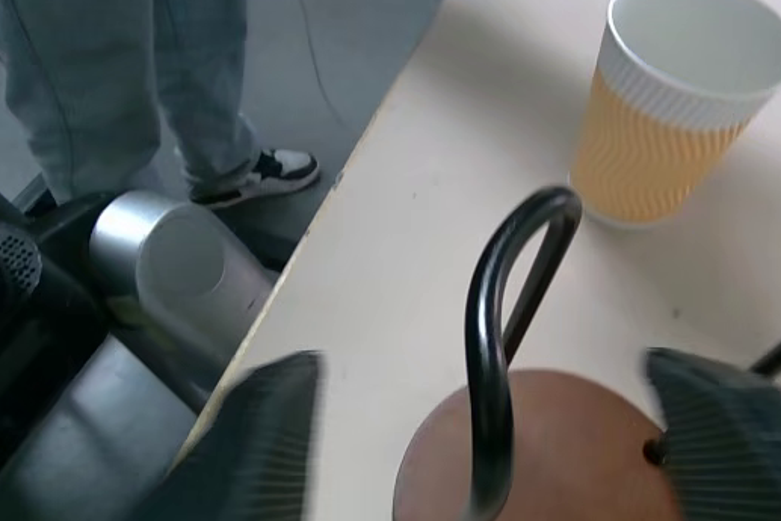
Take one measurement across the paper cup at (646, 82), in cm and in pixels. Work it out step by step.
True span ~ 6.3 cm
Opposite edges: (601, 44), (725, 148)
Apparent span = sqrt((725 - 601)**2 + (148 - 44)**2) = 162 px
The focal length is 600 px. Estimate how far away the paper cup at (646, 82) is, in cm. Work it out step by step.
Distance from the camera = focal length * true span / apparent span = 600 * 6.3 / 162 = 23.3 cm
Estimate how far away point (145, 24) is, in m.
0.725
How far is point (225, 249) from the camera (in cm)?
42.9
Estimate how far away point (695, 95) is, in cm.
20.7
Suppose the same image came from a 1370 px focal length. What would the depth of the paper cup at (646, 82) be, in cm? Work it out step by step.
Distance from the camera = focal length * true span / apparent span = 1370 * 6.3 / 162 = 53.3 cm
